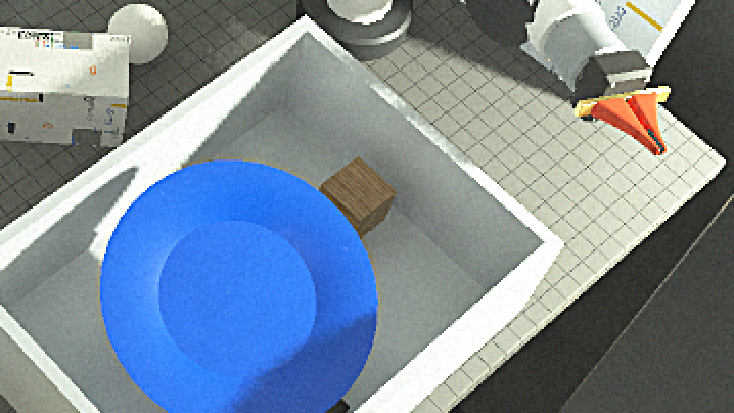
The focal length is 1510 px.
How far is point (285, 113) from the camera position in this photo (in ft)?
4.667

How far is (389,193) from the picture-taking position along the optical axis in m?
1.343

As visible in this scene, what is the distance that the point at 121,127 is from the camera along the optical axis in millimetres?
1339

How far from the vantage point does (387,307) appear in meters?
1.338

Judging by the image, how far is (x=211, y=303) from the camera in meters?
1.213

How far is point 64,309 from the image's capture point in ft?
4.159

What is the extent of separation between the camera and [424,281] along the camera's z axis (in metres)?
1.361
